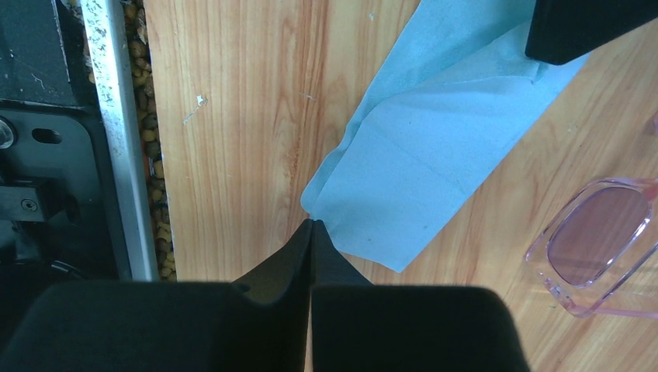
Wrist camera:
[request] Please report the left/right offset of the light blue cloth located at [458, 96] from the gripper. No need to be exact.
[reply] Looks like 6 centimeters to the right.
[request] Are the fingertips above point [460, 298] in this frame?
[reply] Yes.
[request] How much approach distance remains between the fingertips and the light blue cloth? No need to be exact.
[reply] The light blue cloth: 3 centimeters.
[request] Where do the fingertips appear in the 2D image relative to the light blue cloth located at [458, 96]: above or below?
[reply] The fingertips appear below the light blue cloth located at [458, 96] in the 2D image.
